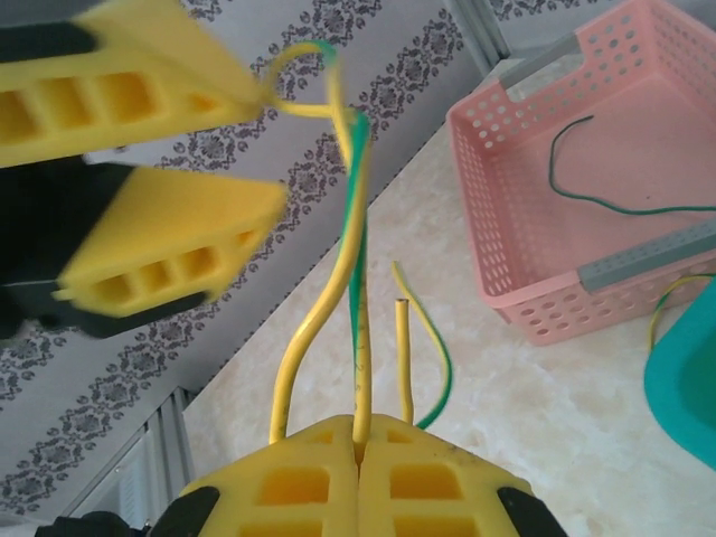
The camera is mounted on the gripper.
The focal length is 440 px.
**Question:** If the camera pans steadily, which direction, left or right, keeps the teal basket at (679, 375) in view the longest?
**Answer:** Right

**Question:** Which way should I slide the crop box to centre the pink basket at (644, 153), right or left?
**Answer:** Right

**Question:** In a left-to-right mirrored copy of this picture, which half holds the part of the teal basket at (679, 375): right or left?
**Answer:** Left

